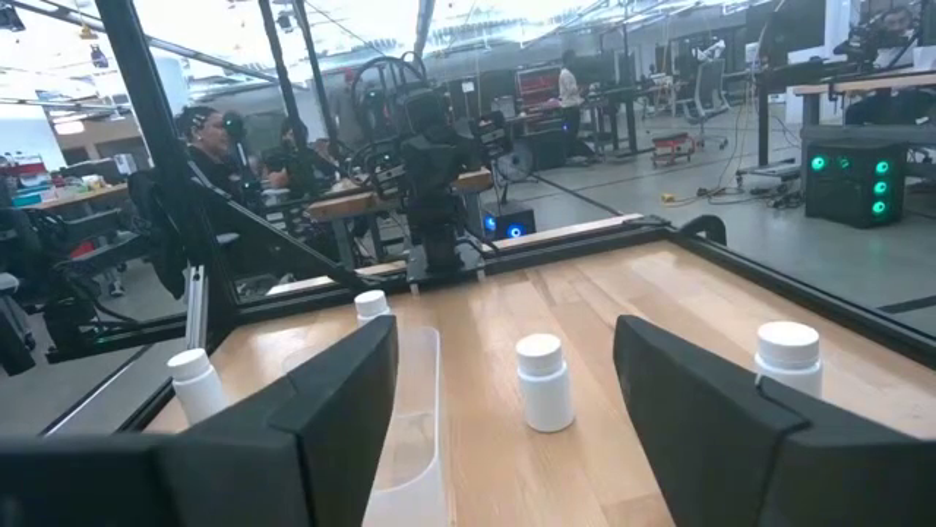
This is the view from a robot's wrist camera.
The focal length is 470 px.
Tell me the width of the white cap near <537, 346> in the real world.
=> I'd put it at 1.4 inches.
